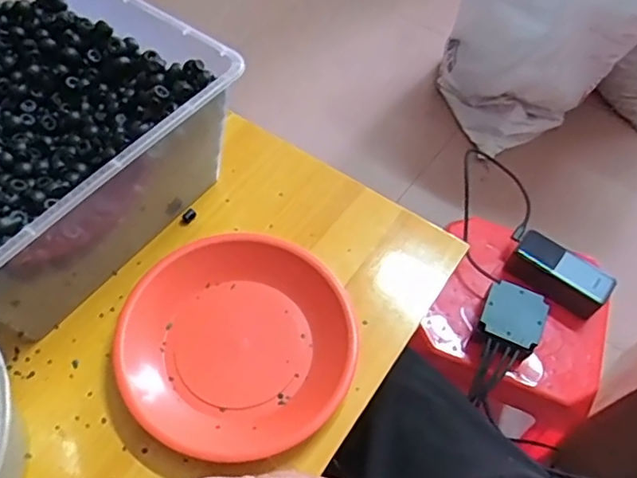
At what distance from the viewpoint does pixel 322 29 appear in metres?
1.60

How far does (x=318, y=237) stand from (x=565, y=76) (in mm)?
884

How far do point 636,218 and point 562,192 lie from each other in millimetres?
171

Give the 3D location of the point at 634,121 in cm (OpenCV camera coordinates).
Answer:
(69.0, -25.7, 126.7)

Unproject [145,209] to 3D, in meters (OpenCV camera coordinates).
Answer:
(-0.166, -0.029, 0.530)

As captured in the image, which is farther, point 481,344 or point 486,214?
point 486,214

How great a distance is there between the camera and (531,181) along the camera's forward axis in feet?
4.18

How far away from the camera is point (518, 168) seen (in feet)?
4.14

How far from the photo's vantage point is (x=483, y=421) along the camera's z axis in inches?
23.05

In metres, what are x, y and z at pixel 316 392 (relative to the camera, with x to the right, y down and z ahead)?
(-0.002, 0.126, 0.464)

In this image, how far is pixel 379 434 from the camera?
55.0 centimetres

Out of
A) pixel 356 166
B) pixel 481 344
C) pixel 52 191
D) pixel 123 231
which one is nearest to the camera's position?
pixel 52 191

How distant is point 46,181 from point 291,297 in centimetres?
23.4

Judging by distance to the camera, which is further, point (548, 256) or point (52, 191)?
point (548, 256)

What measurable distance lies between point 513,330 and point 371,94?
102.2 centimetres

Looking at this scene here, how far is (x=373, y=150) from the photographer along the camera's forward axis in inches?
48.07

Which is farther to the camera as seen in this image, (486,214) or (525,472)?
(486,214)

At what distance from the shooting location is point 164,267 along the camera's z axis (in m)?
0.50

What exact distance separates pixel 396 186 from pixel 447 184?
11.0cm

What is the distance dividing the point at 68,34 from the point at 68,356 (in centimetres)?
31.0

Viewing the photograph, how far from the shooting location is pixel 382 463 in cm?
53.7

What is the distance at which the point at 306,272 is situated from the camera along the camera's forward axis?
50.8 centimetres

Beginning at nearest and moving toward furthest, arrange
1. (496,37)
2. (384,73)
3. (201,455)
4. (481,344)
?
(201,455)
(481,344)
(496,37)
(384,73)
